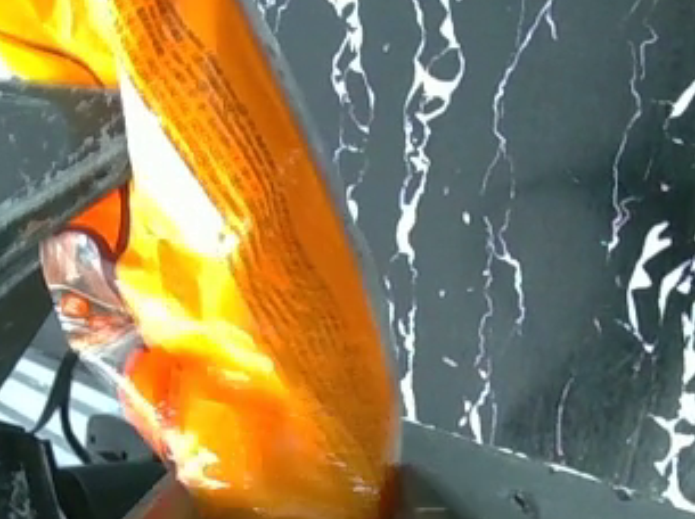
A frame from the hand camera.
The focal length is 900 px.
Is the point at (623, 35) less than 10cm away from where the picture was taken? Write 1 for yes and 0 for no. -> 0
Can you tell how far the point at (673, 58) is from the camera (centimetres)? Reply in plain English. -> Somewhere near 29cm.
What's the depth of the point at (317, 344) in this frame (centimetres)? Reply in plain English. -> Roughly 13cm.
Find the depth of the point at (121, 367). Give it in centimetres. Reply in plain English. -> Somewhere near 14cm.
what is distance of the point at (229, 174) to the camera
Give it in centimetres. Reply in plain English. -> 13cm from the camera.
